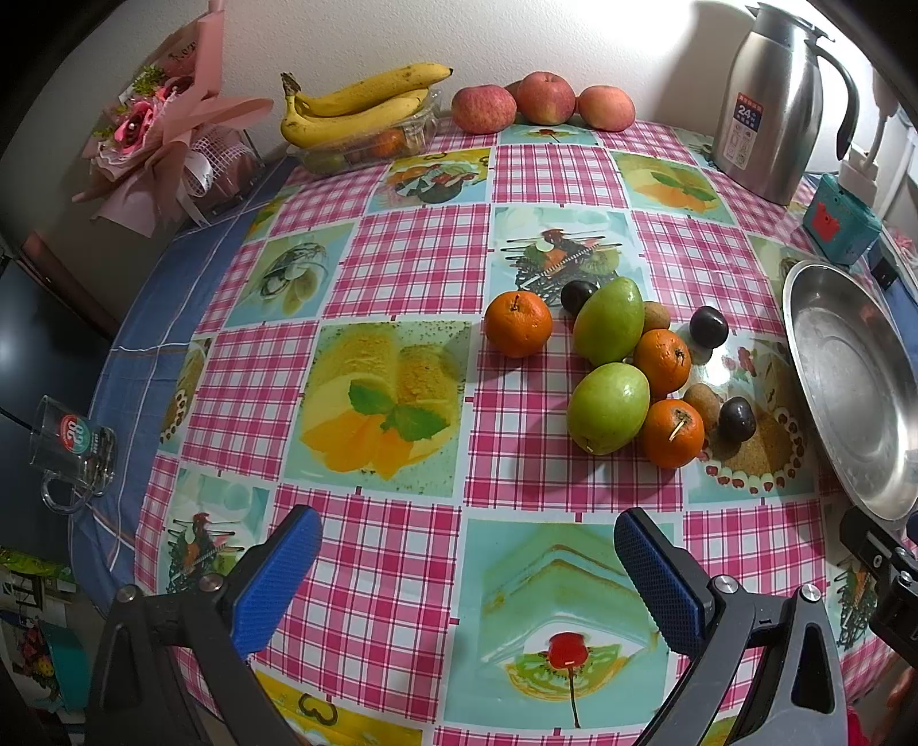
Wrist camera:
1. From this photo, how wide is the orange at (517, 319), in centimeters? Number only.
3.9
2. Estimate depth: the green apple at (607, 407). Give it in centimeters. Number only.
15.8
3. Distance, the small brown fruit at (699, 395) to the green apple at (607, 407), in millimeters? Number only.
67
